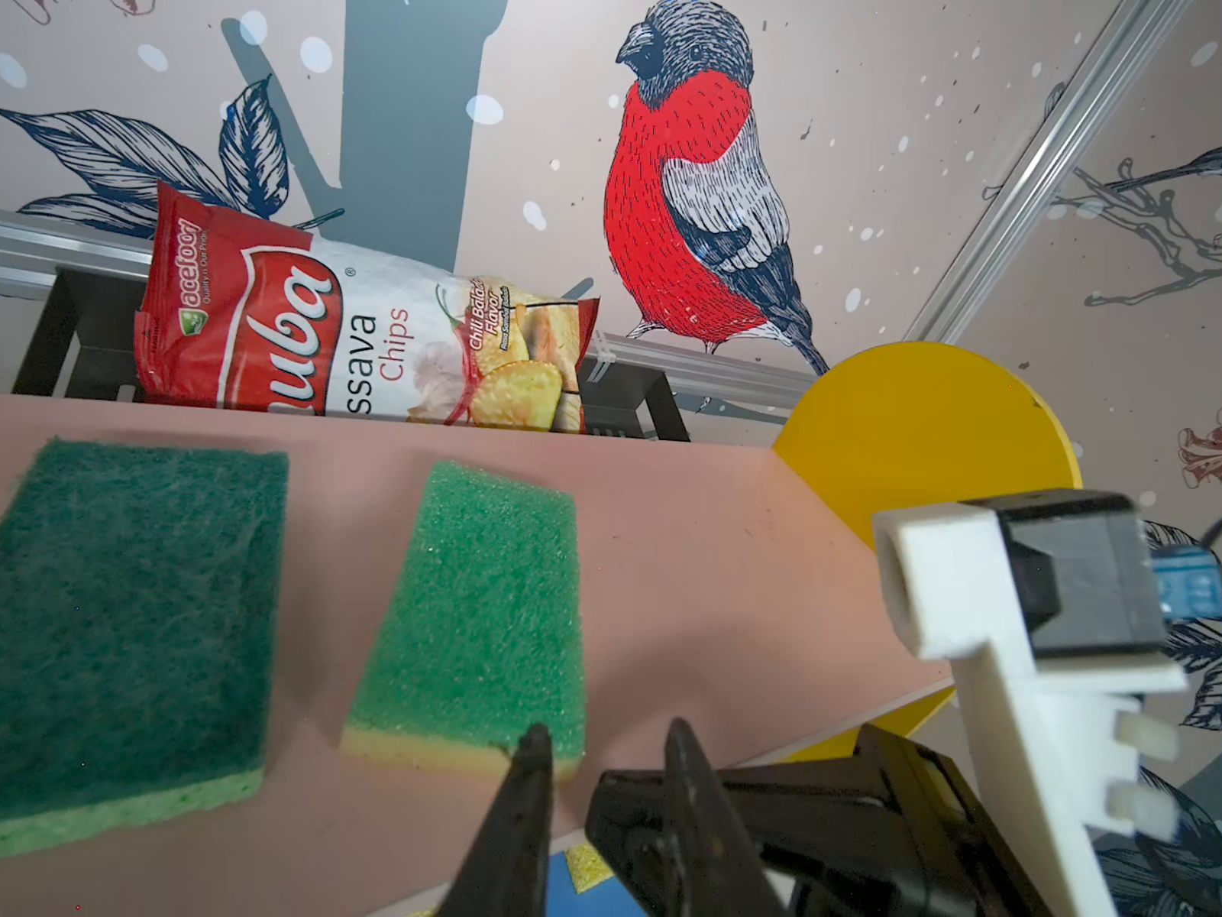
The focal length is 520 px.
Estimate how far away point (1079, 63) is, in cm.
52.5
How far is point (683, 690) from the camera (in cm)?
21.1
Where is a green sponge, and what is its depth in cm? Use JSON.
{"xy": [76, 714], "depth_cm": 11.9}
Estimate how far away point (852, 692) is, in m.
0.25
